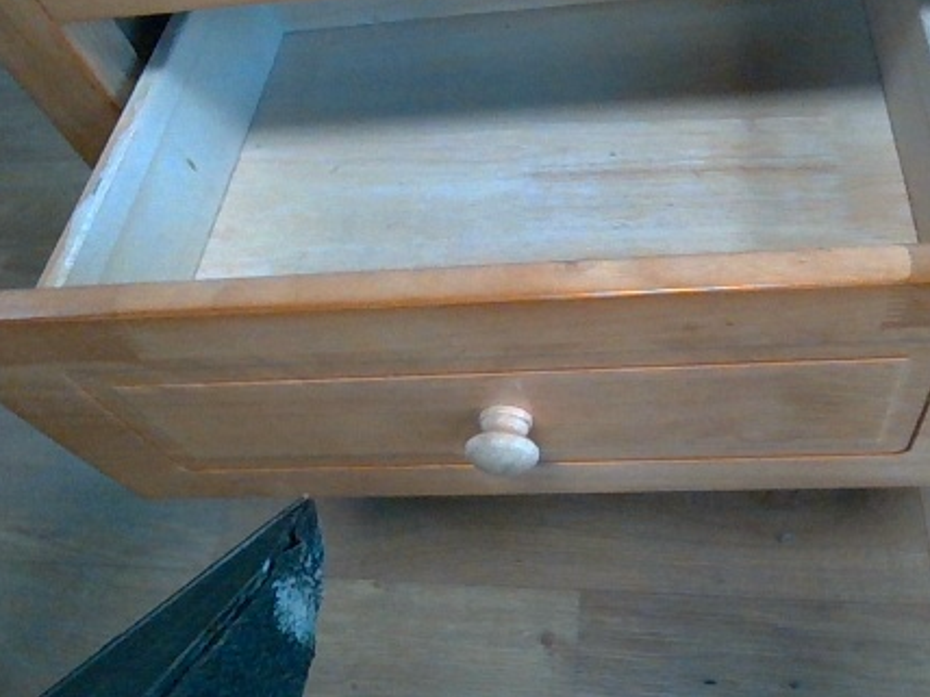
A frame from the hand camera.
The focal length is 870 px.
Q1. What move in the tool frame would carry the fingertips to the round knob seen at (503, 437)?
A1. Using the gripper's own axes, the move from the fingertips to the round knob seen at (503, 437) is 3.8 centimeters to the left, 11.2 centimeters down and 16.3 centimeters forward.

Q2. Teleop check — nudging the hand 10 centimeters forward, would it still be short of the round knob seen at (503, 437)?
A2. yes

